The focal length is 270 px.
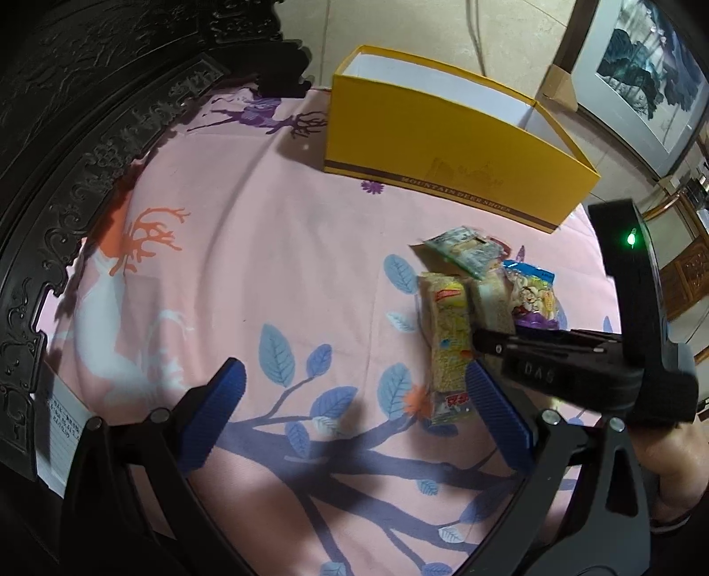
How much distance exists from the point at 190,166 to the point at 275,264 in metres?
0.20

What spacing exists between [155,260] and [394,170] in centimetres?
25.8

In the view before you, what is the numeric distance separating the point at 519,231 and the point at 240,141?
1.280 ft

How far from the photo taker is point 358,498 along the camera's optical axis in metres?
0.14

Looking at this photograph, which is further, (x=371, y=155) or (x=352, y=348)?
(x=371, y=155)

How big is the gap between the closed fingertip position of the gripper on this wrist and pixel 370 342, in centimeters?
7.7

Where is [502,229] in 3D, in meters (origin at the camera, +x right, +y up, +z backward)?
(0.182, 0.064, -0.296)

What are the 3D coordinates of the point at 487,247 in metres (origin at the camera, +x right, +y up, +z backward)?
(0.126, 0.033, -0.234)

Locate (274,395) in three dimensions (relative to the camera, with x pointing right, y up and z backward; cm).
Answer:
(-5.6, -8.0, -17.5)

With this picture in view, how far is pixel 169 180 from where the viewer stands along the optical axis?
0.26 m

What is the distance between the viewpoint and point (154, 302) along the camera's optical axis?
0.17 meters

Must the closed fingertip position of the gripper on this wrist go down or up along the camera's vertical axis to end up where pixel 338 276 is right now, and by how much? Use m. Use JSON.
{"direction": "up", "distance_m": 0.040}

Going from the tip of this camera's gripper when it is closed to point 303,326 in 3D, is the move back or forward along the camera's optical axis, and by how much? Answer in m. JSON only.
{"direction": "forward", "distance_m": 0.074}

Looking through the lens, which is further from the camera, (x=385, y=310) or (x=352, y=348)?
(x=385, y=310)

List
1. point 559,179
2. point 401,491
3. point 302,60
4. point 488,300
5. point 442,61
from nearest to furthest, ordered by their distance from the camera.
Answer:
point 401,491 → point 488,300 → point 559,179 → point 302,60 → point 442,61

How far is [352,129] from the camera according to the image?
0.24m

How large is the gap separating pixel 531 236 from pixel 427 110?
8.41 inches

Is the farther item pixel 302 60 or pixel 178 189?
pixel 302 60

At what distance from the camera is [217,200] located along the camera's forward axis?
25.6 cm

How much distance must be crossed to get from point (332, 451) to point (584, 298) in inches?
13.66

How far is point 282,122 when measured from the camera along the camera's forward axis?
0.35m

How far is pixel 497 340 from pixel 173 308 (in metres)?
0.24

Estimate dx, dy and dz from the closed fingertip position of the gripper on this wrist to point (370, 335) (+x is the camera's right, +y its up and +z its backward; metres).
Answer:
(0.013, -0.006, -0.078)

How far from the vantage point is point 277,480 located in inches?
5.63

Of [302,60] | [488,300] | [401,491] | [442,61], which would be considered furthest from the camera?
[442,61]

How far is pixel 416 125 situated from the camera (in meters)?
0.23

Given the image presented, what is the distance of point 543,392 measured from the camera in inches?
3.93
